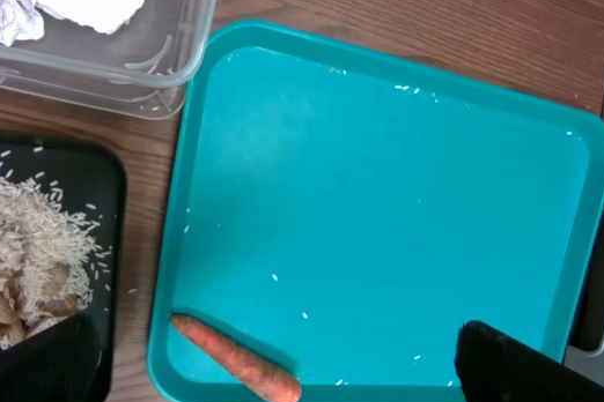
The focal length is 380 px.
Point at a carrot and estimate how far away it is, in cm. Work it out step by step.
Position in the image: (269, 380)
Opposite edges: (227, 370), (241, 345)
Size in the image = sqrt((241 - 227)**2 + (370 - 345)**2) = 29 px
Real size ~ 2.1 cm
Depth = focal length * real size / size in the image = 380 * 2.1 / 29 = 27.5 cm
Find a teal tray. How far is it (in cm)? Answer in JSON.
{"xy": [389, 190], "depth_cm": 32.7}
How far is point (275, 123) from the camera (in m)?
0.294
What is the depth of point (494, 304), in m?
0.375
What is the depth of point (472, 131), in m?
0.340
